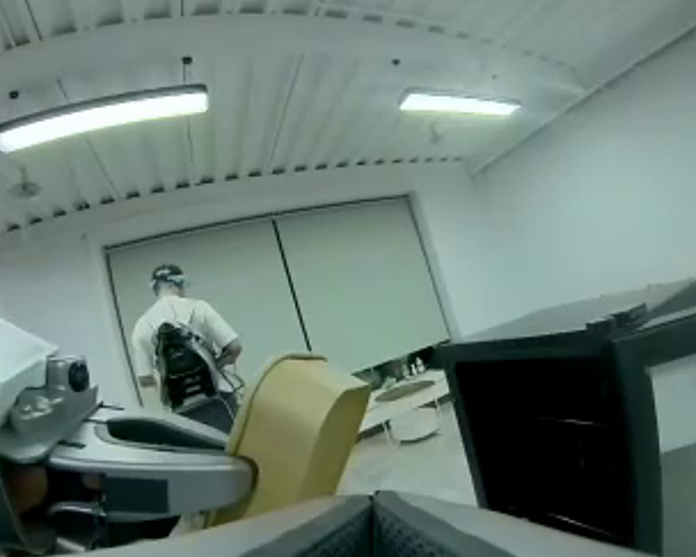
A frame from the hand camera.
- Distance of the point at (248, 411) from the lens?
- 18.0 centimeters
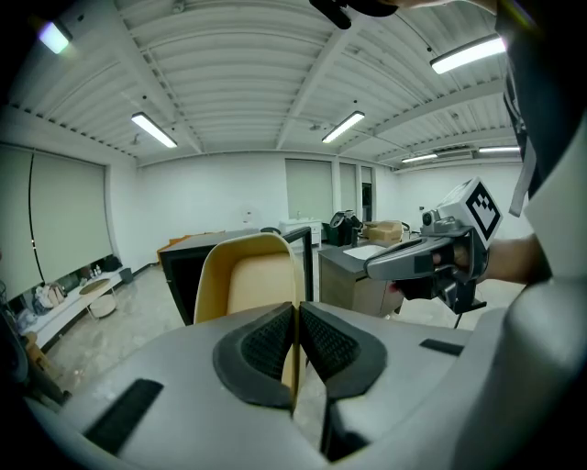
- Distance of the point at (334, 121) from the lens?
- 242.2 centimeters
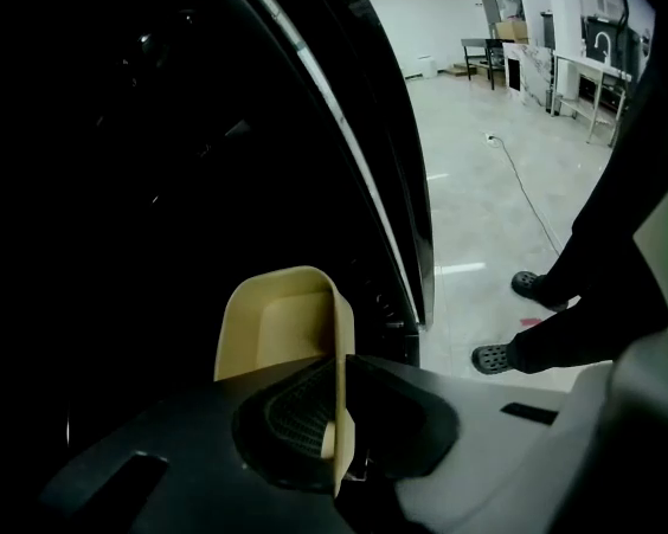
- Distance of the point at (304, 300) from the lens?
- 15.0 centimeters
